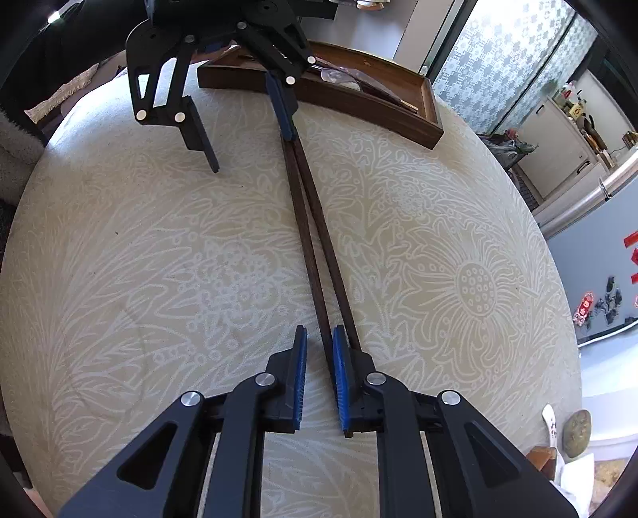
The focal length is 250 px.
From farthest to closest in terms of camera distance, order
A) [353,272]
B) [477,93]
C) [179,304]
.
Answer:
[477,93]
[353,272]
[179,304]

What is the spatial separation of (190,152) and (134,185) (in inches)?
2.10

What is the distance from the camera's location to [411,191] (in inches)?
7.33

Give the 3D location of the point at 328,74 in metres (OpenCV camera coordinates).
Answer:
(0.011, -0.210, 0.203)

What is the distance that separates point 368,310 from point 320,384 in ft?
0.169

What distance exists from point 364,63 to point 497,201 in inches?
10.76

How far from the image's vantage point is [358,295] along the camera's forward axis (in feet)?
0.473

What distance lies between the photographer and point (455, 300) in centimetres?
15.6

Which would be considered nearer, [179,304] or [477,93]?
[179,304]

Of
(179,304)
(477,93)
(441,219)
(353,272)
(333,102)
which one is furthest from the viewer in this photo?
(477,93)

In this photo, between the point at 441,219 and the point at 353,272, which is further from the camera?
the point at 441,219

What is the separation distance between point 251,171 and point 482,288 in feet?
0.660

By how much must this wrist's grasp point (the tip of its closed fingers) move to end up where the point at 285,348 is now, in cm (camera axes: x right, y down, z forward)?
(-1.9, 0.6, -0.3)

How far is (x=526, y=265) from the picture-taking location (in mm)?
189

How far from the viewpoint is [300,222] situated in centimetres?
15.4

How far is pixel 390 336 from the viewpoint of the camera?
138 mm

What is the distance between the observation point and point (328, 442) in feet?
0.359

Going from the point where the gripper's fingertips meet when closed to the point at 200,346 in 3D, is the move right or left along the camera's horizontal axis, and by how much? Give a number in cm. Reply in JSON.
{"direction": "left", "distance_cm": 6.4}

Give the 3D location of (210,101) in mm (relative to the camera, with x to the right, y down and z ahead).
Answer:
(-113, -175, 194)

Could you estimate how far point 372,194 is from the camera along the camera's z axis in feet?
0.578

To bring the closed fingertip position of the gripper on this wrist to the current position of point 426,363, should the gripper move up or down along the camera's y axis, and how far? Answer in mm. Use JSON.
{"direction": "down", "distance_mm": 23}

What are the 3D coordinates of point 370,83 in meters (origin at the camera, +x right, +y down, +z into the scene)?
(0.060, -0.211, 0.216)

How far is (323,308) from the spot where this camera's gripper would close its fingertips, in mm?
16

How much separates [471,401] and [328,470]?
4.25 inches

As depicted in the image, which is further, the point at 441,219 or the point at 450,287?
the point at 441,219

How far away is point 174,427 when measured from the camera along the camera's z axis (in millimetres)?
53
